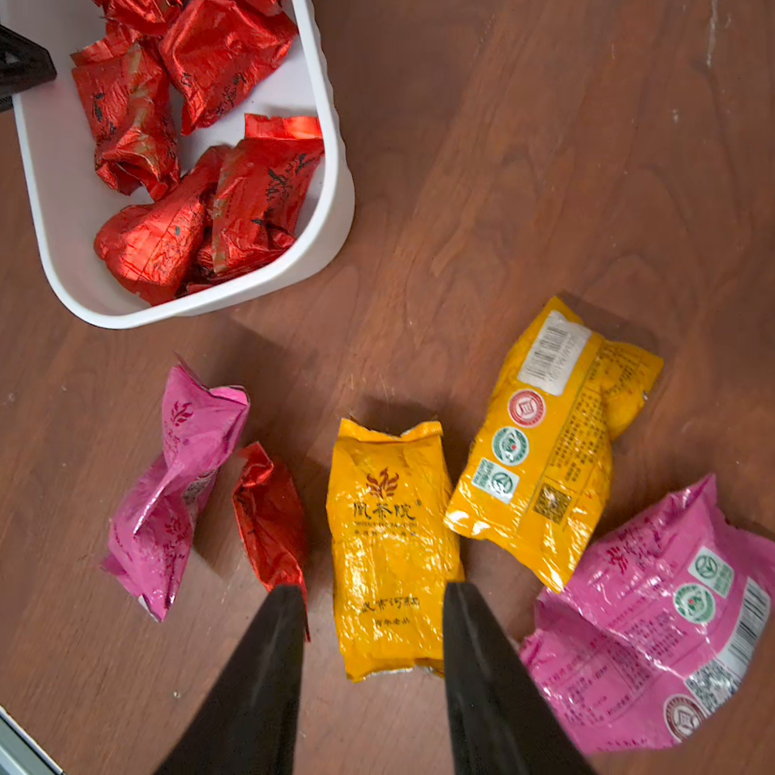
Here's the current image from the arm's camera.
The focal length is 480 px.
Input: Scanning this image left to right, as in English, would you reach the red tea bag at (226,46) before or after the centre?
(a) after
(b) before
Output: (b) before
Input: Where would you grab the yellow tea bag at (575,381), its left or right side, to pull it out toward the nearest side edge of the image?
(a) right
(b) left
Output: (a) right
